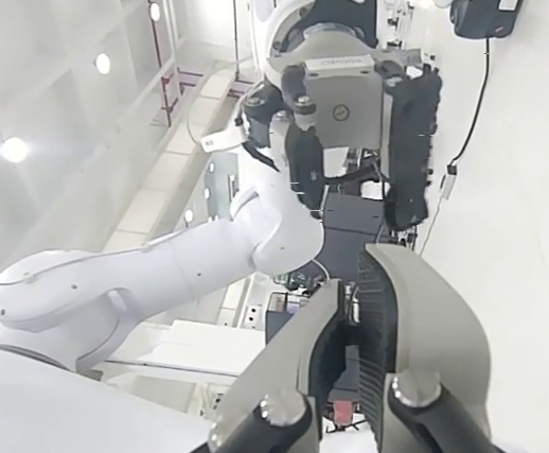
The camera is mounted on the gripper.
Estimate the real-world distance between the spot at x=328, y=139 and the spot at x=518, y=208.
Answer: 226.9 cm.
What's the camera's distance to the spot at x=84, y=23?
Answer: 658.1 cm.
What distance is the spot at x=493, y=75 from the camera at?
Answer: 281.2 cm.
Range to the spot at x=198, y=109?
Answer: 804.8 cm.
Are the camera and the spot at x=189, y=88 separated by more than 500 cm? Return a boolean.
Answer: True
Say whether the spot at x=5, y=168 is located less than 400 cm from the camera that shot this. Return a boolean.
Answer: False
